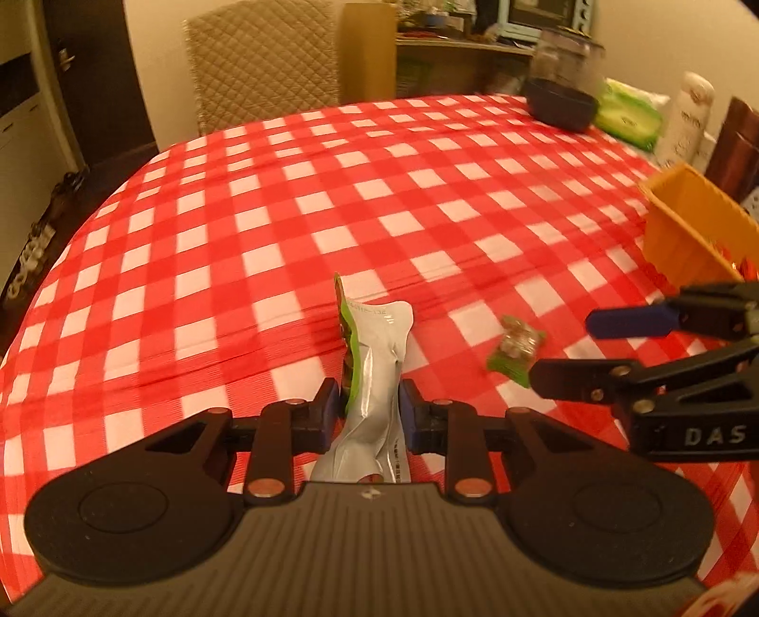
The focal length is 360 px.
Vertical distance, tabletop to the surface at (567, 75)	4 inches
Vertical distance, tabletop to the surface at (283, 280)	0 inches
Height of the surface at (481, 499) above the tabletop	4 inches
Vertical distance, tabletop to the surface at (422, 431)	3 inches
